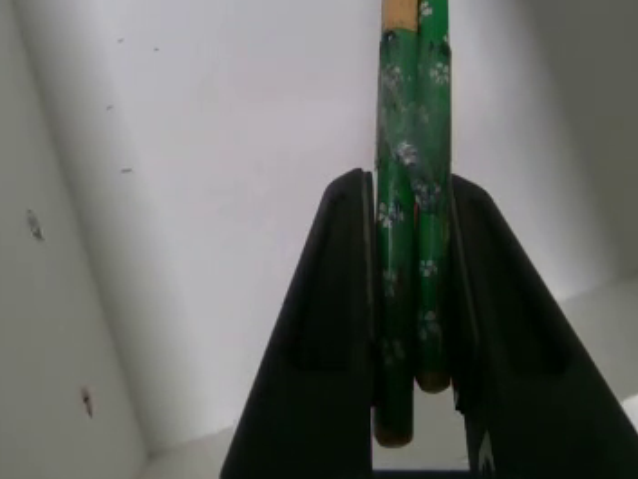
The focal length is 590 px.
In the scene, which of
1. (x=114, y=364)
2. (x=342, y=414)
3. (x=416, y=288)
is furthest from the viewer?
(x=114, y=364)

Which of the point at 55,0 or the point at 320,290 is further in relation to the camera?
the point at 55,0

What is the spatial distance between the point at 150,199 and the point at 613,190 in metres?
0.23

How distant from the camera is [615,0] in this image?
30.2cm

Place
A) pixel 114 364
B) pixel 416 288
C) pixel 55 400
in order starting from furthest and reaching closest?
pixel 114 364, pixel 55 400, pixel 416 288

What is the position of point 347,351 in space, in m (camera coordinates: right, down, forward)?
(0.004, 0.016, 0.087)

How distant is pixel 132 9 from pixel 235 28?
4.8 centimetres

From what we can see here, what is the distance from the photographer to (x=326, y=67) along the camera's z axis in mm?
285

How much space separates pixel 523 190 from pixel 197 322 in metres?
0.17

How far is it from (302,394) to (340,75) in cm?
22.9

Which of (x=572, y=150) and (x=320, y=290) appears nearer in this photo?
(x=320, y=290)

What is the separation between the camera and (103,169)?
0.27 meters

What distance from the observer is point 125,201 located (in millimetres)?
269

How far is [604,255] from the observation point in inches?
11.28

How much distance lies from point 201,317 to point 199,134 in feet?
0.27

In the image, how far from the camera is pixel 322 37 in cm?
28.6

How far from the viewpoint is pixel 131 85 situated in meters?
0.27

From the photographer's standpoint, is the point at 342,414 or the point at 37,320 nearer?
the point at 342,414

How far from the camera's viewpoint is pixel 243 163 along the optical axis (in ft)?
0.90

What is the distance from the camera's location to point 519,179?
288 millimetres

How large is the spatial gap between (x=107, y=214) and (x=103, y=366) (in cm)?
6.7

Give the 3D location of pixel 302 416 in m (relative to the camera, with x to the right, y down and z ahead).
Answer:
(-0.002, 0.023, 0.077)

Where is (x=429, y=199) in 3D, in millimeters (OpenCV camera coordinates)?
(19, -7, 101)
